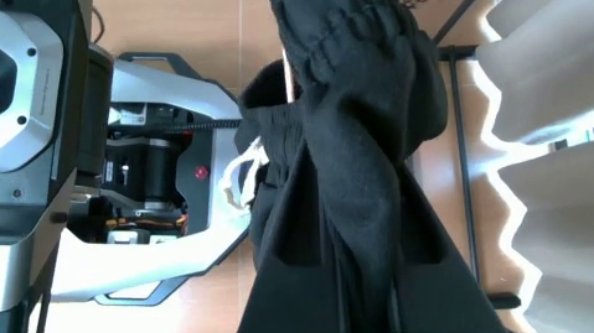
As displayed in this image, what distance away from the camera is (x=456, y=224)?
1.14 metres

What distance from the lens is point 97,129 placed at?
0.47 metres

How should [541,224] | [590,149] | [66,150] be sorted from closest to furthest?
[66,150] → [590,149] → [541,224]

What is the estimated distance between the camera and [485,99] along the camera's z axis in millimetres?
1156

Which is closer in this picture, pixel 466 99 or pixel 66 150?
pixel 66 150

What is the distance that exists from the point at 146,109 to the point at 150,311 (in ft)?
1.98

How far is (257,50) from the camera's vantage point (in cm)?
123.6

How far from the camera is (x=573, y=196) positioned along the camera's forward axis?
3.105 ft

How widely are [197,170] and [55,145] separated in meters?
0.58

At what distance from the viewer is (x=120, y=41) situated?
1.25m

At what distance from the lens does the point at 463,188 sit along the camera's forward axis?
1.12 meters

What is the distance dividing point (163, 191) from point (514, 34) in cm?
102.0

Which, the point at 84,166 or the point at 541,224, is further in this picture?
the point at 541,224

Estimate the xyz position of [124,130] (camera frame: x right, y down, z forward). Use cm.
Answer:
(-41.8, -8.8, 98.4)

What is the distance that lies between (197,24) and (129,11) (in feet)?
0.72

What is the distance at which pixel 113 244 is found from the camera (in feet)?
3.03

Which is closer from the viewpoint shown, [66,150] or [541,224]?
[66,150]

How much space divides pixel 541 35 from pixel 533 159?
342 mm

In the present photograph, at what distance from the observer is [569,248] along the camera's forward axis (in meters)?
1.00

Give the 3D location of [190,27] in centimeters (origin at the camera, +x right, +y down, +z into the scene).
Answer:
(-33.2, -43.6, 125.0)

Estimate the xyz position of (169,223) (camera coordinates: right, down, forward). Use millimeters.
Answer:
(-328, 147, 1048)

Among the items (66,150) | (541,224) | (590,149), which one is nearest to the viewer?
(66,150)
